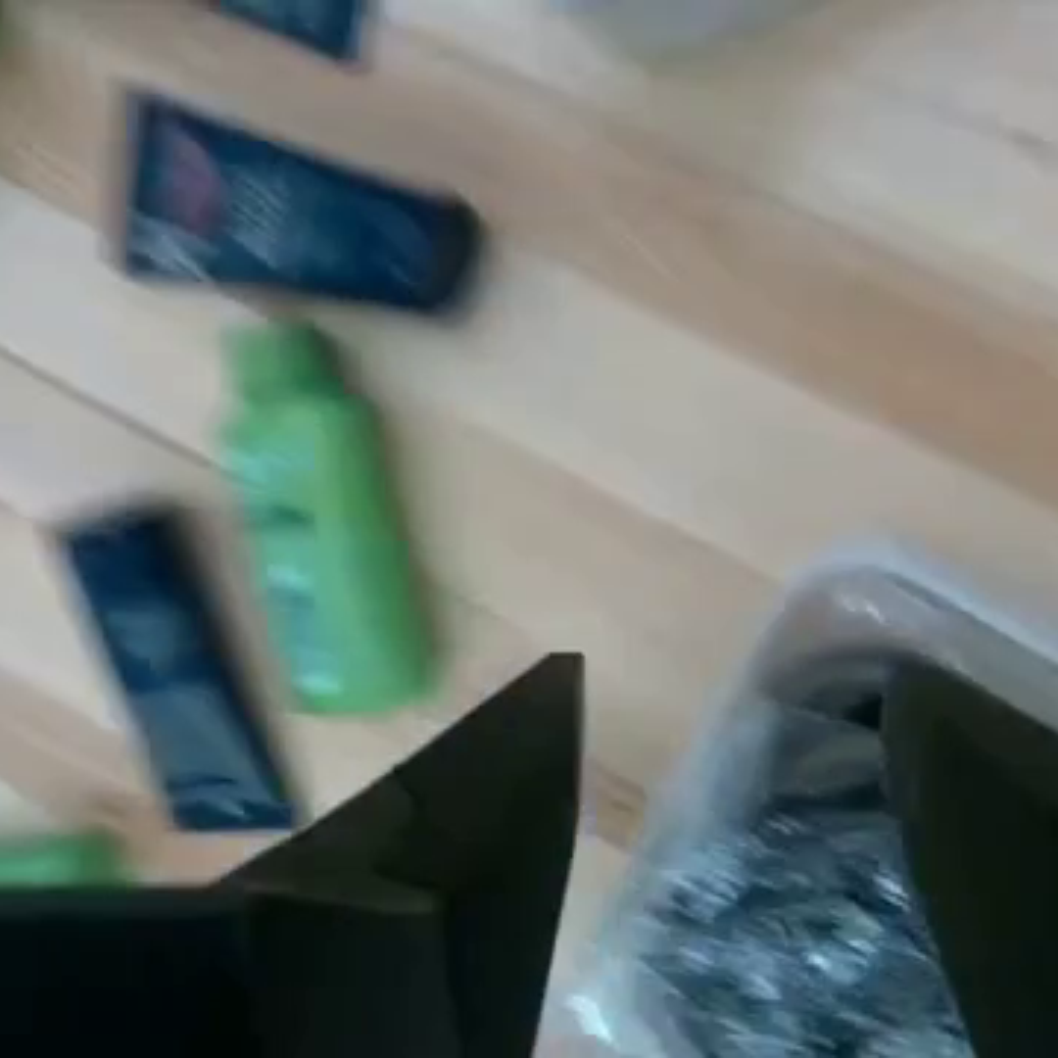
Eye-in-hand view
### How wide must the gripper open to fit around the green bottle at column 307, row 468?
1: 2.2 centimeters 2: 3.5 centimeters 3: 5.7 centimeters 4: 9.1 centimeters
2

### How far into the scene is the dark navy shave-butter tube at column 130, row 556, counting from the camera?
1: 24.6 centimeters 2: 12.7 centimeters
1

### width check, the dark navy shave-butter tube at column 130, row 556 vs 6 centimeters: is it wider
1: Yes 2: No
2

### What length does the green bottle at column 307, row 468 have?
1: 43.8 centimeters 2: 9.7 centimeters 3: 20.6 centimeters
2

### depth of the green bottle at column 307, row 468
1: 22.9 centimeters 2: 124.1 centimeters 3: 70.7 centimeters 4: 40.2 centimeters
1

